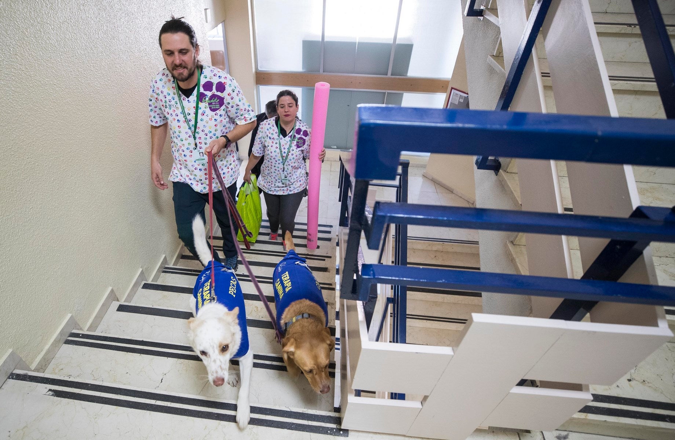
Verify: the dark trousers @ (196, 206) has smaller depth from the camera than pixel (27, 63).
No
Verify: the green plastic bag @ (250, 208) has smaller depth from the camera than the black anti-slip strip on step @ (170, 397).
No
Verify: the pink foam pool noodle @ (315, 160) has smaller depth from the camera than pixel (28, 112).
No
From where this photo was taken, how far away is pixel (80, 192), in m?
About 1.715 m
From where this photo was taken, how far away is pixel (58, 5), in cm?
About 155.3 cm
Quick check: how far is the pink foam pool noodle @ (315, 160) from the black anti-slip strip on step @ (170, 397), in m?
About 1.472 m
